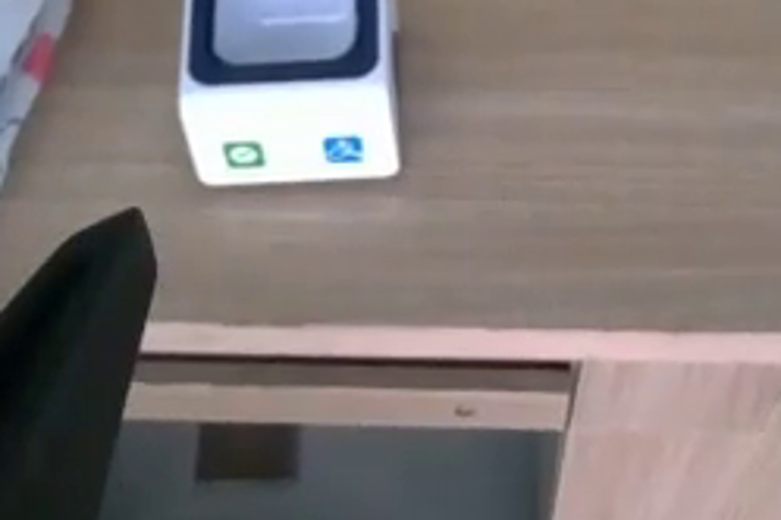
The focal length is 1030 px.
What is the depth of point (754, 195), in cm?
48.4
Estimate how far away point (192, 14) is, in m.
0.462
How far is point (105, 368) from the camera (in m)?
0.108
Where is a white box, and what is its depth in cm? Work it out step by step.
Location: (286, 61)
Edge pixels: (183, 56), (393, 46)
Span in pixels = sqrt((393 - 183)**2 + (56 - 46)**2) = 210 px
True span ~ 9.3 cm
Distance = focal length * true span / span in pixels = 1030 * 9.3 / 210 = 45.6 cm
